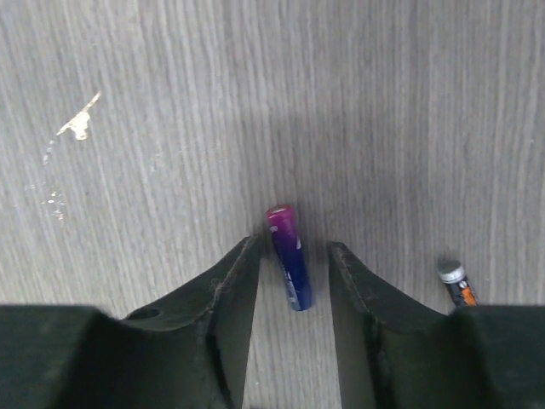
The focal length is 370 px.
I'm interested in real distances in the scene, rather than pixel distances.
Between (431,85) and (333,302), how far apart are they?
8.6 cm

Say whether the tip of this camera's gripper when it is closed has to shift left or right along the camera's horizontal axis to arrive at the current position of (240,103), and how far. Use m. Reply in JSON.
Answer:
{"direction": "left", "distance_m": 0.020}

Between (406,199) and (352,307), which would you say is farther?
(406,199)

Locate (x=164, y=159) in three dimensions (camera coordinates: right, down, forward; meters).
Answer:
(-0.041, -0.017, 0.146)

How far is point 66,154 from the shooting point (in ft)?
0.488

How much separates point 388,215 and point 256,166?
0.056 m

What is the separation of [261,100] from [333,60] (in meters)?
0.030

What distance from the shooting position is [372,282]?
9.5 centimetres

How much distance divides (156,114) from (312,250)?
0.081m

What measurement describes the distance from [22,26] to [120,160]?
5.6 cm

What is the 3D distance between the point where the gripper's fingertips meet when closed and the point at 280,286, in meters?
0.020

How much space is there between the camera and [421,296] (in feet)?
0.504

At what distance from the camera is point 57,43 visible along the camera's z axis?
0.452ft

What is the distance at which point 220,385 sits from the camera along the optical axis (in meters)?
0.083

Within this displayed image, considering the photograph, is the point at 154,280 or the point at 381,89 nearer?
the point at 381,89

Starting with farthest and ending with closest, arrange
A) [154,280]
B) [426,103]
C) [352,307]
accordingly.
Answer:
[154,280]
[426,103]
[352,307]

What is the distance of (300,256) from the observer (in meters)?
0.148

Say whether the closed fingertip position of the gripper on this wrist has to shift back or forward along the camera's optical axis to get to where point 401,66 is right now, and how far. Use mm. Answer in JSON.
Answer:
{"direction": "back", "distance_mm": 19}

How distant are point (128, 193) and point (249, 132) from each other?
0.055 metres

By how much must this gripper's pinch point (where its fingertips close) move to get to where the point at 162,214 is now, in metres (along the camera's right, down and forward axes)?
(-0.053, -0.013, 0.003)

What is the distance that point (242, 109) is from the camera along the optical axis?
13.9 centimetres

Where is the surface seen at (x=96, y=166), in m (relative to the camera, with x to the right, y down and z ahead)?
(-0.068, -0.015, 0.149)

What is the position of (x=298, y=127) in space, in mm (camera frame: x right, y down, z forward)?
(10, -29, 139)

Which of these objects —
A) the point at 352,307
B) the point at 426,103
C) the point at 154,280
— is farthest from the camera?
the point at 154,280

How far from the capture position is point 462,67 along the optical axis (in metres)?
0.129

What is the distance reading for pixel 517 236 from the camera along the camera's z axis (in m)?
0.143

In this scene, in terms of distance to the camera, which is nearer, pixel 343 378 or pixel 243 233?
pixel 343 378
